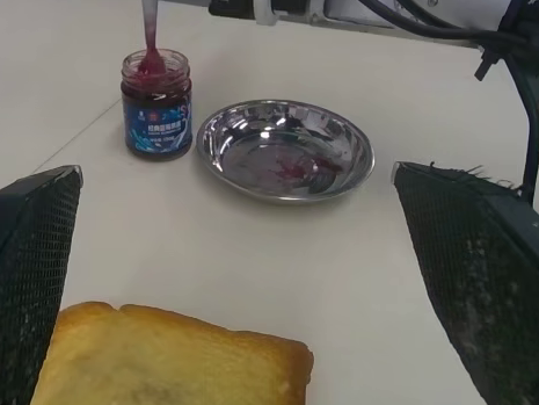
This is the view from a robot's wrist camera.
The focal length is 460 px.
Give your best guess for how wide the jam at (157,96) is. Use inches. 2.1
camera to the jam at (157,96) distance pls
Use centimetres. 34.4
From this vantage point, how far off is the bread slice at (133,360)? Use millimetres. 214
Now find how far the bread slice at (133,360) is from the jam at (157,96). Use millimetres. 188
